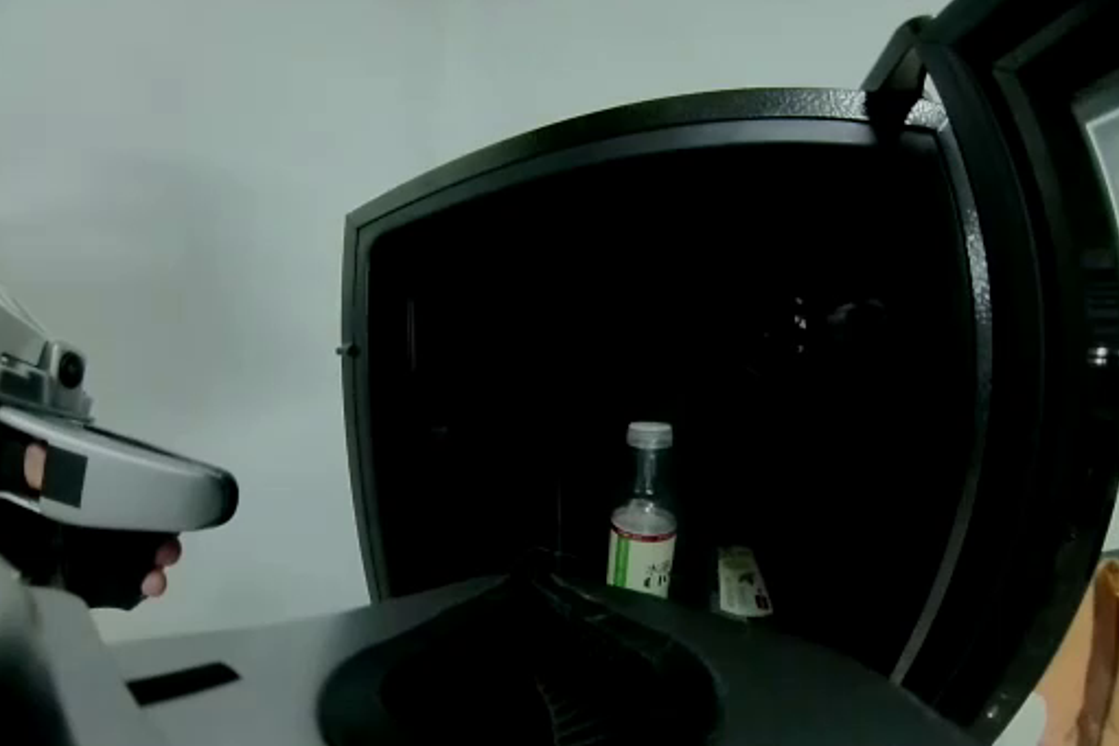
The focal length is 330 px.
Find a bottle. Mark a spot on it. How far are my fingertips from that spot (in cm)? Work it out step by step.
Where the fingertips would meet: pixel (514, 568), depth ~ 10.7 cm
Bottle: pixel (644, 517), depth ~ 28.1 cm
Forward = object depth - fingertip depth = 28.1 - 10.7 = 17.4 cm
Right of the fingertips ~ 10.6 cm
Down from the fingertips ~ 4.1 cm
Straight-line distance = sqrt(forward**2 + right**2 + down**2) = sqrt(17.4**2 + 10.6**2 + 4.1**2) = 20.8 cm
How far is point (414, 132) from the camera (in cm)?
54.7
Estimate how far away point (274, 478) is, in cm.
45.4
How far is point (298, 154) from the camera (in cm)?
41.6
